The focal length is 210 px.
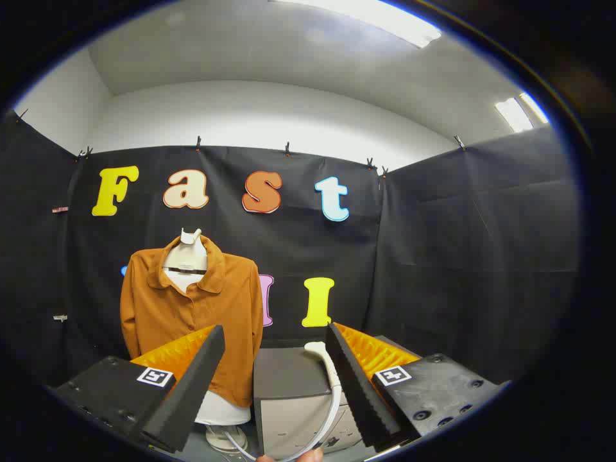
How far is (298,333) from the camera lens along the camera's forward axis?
0.965 m

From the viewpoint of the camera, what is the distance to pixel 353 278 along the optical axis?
1.115 metres

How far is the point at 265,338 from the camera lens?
0.919m

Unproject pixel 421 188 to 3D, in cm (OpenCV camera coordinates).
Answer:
(64.0, -27.0, 103.4)

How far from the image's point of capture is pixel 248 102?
3.761ft

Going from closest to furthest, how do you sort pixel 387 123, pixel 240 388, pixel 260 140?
pixel 240 388, pixel 260 140, pixel 387 123

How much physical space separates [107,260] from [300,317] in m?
1.044

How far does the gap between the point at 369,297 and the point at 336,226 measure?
51.4cm

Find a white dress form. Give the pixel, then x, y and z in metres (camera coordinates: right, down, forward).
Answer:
[188, 256], at (-0.335, 0.083, 0.519)

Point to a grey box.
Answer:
(289, 398)

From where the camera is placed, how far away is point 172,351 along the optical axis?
0.273ft

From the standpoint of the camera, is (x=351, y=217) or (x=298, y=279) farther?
(x=351, y=217)

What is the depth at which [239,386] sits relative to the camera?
1.425ft

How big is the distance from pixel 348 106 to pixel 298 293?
1.656 m

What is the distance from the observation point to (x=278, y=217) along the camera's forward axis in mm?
1028

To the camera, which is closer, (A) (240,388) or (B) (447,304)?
(A) (240,388)

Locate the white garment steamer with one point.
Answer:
(334,399)

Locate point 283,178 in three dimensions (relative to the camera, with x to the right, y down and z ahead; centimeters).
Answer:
(-12.0, -31.5, 106.7)

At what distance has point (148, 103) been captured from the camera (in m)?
0.913

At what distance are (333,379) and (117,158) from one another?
60.48 inches

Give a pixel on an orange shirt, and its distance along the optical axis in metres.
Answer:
[189,308], 0.470 metres
